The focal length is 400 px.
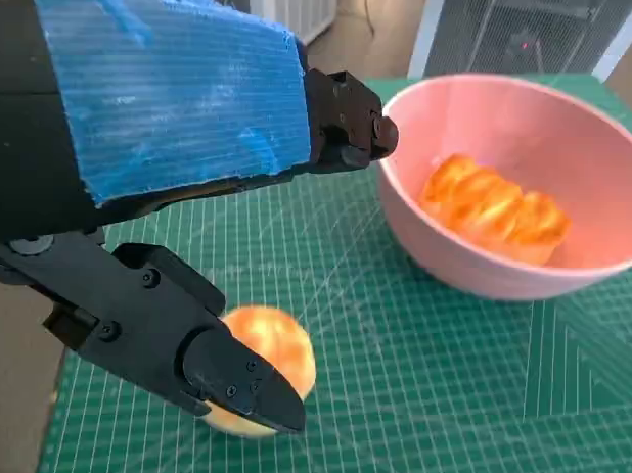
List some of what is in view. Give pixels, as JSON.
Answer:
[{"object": "bun", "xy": [279, 348]}]

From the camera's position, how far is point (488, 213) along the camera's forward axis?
26.9 cm

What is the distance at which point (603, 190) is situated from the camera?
0.956 ft

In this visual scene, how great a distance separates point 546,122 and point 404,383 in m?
0.24

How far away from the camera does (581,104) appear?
306mm

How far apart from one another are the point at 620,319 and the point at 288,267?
0.841 feet

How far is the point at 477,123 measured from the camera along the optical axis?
340mm

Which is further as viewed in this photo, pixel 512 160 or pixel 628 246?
pixel 512 160

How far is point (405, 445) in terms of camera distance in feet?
0.80

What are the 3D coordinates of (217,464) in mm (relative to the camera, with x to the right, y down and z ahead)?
(-58, 134, 233)

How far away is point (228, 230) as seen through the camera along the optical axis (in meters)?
0.34

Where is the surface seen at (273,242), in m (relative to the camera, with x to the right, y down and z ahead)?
(-0.035, 0.005, 0.331)

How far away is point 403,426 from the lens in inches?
9.85

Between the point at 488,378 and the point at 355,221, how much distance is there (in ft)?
0.52

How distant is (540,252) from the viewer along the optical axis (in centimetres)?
26.7

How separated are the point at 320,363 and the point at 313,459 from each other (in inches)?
2.31

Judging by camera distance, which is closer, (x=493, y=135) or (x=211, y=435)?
(x=211, y=435)
